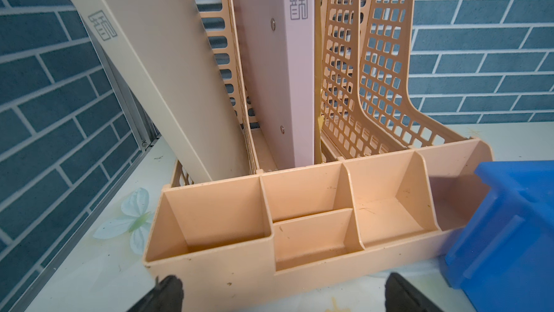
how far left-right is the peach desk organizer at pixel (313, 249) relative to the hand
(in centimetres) Approximately 3.2 cm right.
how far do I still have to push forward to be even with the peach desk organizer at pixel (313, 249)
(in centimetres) Something like 9.1 cm.
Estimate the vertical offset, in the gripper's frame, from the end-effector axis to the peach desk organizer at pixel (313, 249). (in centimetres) Move 8.7 cm down.
